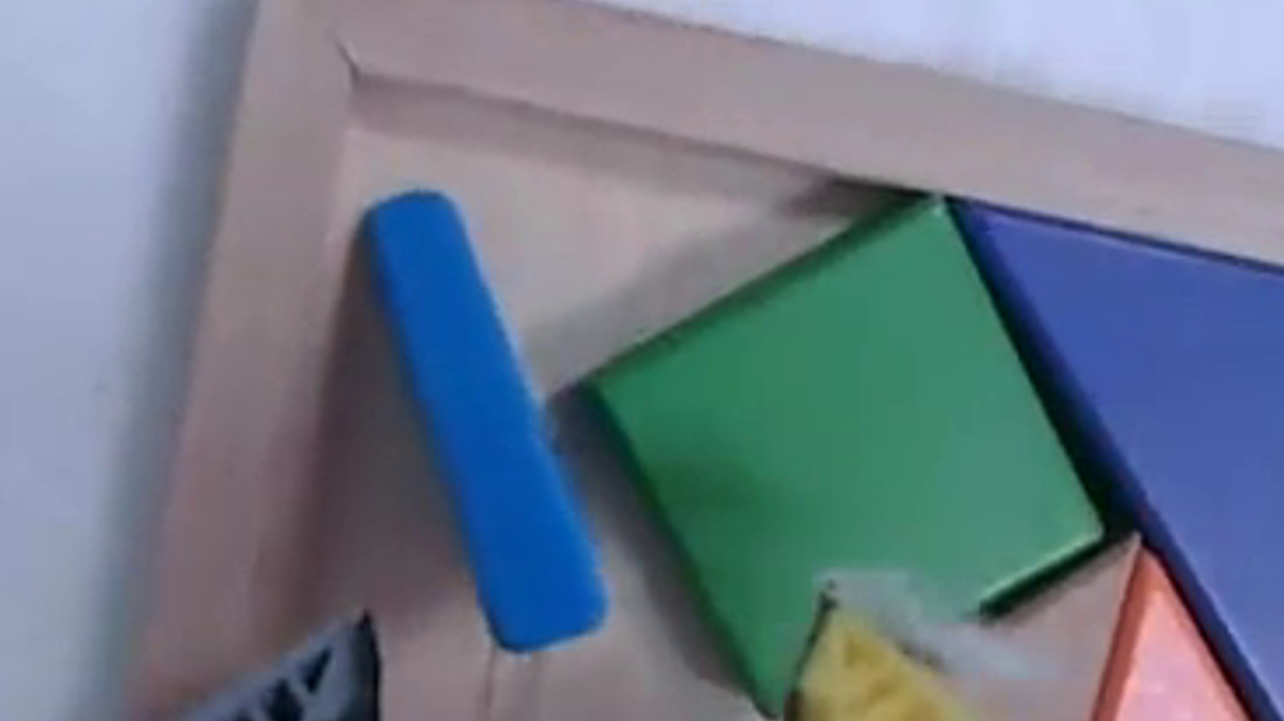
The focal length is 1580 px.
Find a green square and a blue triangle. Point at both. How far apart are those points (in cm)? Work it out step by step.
Green square: pixel (844, 439), depth ≈ 13.9 cm
Blue triangle: pixel (1229, 439), depth ≈ 14.1 cm
Difference in the image plane ≈ 3.5 cm
Depth difference = 14.1 - 13.9 = 0.2 cm
Distance = sqrt(difference in the image plane^2 + depth difference^2) = sqrt(3.5^2 + 0.2^2) = 3.5 cm
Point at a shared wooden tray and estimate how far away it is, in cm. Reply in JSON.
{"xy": [232, 260], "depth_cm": 13.7}
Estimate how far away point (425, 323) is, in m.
0.130
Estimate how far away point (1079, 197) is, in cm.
14.1
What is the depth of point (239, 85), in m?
0.142
